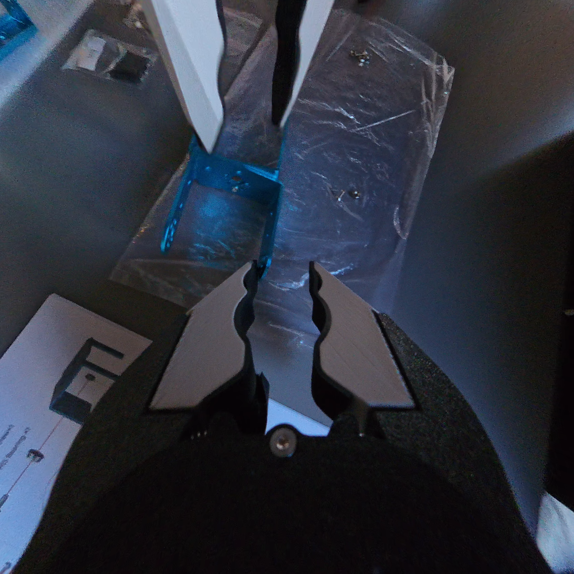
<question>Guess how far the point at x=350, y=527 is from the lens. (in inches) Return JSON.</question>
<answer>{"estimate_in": 1.6}</answer>
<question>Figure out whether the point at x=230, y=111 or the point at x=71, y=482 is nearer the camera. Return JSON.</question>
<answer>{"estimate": "point at x=71, y=482"}</answer>
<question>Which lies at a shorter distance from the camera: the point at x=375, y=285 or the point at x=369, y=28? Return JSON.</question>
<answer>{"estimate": "point at x=375, y=285"}</answer>
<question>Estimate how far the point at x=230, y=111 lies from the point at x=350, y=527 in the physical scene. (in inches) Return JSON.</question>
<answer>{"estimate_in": 9.5}</answer>
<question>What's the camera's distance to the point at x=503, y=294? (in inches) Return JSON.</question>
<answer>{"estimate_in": 7.1}</answer>
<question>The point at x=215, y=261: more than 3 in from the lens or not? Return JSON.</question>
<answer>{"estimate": true}</answer>
